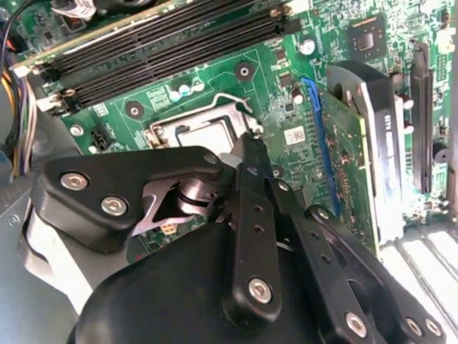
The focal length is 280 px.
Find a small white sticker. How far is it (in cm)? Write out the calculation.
Position in the image: (295, 135)
Endpoints: (285, 138), (304, 133)
Apparent size = √((304 - 285)² + (138 - 133)²) = 20 px
True size ≈ 1.3 cm
Distance = focal length · true size / apparent size = 280 · 1.3 / 20 = 18.2 cm
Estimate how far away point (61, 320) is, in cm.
15.5
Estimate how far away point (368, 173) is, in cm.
12.4
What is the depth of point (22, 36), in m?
0.163
